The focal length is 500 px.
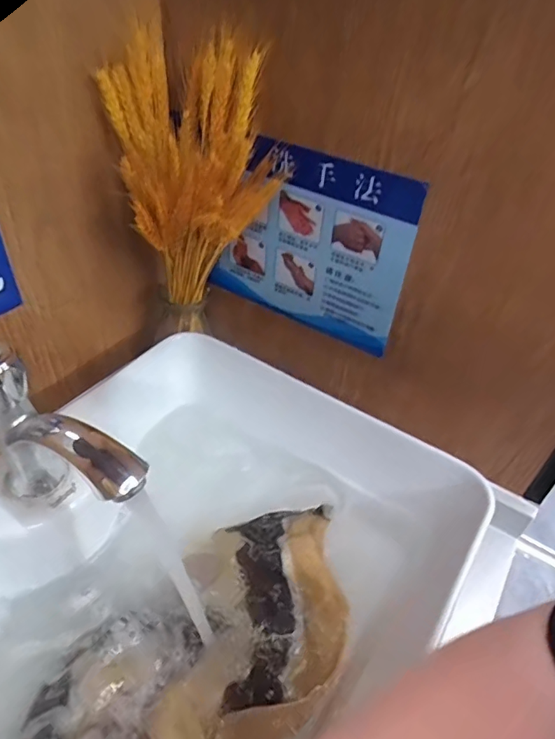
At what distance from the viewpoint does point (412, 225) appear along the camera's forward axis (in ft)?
1.480

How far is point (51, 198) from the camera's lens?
472 millimetres

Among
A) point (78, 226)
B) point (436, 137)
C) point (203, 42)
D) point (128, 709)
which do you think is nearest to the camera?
point (128, 709)

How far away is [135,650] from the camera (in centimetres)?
39.0

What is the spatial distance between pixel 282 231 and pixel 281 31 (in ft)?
0.586

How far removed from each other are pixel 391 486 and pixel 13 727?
14.10 inches

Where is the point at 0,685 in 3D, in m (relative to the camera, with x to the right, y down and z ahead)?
(-0.201, 0.230, 0.364)

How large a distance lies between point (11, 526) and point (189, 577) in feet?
0.493

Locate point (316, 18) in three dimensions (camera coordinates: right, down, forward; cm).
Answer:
(3.2, -29.1, 41.4)

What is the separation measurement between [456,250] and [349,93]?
16.4cm

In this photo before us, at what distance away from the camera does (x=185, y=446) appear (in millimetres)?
540

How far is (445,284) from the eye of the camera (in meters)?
0.469

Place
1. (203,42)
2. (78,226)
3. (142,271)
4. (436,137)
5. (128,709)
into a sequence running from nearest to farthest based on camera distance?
(128,709) < (436,137) < (203,42) < (78,226) < (142,271)

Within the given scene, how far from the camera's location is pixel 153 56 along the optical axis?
46.4 cm

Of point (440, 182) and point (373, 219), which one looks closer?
point (440, 182)

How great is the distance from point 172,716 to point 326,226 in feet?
1.430

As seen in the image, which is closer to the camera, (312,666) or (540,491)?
(312,666)

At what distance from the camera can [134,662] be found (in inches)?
15.12

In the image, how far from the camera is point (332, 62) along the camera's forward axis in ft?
1.393

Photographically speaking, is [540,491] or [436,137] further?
[540,491]

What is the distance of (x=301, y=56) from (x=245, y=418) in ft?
1.153

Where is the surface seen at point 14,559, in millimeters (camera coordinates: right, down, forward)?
(-209, 152, 399)

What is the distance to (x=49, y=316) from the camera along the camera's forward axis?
1.730 feet
